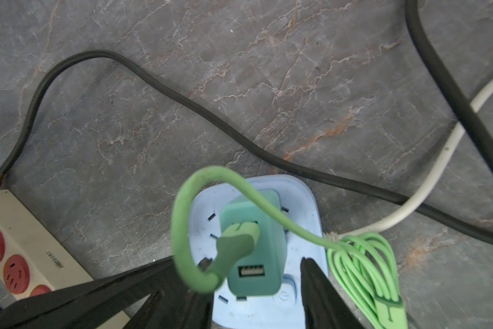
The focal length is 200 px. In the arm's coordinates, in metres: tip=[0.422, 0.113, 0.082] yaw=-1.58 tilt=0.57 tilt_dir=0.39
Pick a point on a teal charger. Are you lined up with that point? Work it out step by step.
Teal charger: pixel (274, 248)
Where the gripper would land: (257, 268)
Error right in the picture ≈ 0.009 m
Error up in the picture ≈ 0.012 m
Picture right, in the arm's axes = (cos(yaw), sin(yaw)) = (cos(-1.58), sin(-1.58)) = (-0.009, -1.000)
Picture up, in the arm's axes = (-sin(yaw), cos(yaw)) = (1.000, -0.009)
Move = error right × picture right + error up × picture up = 0.009 × (-0.009, -1.000) + 0.012 × (1.000, -0.009) = (0.012, -0.009) m
New position = tip + move = (0.422, 0.113) + (0.012, -0.009) = (0.434, 0.104) m
Distance to move = √(0.012² + (-0.009)²) = 0.015 m
Lined up (within 0.02 m)? 0.015 < 0.02, so yes
